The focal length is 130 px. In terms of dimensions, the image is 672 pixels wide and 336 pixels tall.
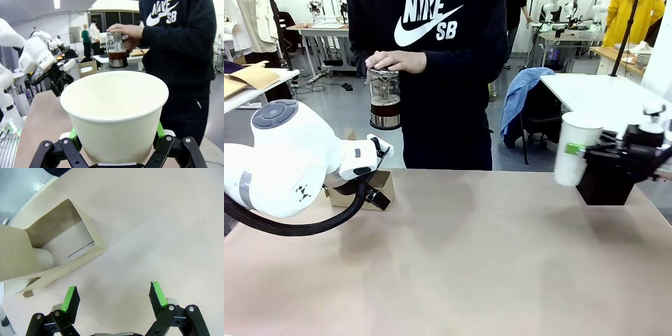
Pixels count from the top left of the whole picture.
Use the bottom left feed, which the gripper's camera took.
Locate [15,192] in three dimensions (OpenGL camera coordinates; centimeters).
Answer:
(-130.7, 83.5, -121.3)

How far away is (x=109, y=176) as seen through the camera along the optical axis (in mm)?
256

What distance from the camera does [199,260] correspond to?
8.57 inches

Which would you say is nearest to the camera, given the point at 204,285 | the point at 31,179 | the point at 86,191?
the point at 204,285

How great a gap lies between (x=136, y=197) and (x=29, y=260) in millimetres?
227

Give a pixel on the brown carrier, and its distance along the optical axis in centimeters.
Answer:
(52,255), 25.9 centimeters

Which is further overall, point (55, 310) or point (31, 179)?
point (31, 179)

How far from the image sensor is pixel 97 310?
0.782 feet

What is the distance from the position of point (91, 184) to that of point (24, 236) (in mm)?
188

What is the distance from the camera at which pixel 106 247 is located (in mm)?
245

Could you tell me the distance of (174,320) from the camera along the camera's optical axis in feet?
0.272

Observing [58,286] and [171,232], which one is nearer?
[171,232]

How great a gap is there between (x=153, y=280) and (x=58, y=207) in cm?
20.5

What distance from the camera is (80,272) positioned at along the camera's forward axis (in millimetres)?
248

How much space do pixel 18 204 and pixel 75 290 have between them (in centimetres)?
197.1

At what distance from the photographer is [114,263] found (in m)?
0.241

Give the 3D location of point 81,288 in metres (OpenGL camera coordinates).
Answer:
(-0.062, -0.069, -0.246)

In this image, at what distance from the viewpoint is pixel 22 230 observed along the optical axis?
16.1 cm
